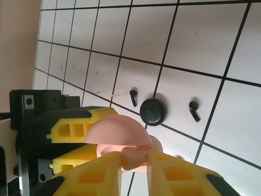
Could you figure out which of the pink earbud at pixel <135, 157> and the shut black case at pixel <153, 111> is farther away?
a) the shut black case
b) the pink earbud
a) the shut black case
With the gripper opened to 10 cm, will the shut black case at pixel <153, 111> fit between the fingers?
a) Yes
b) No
a) Yes
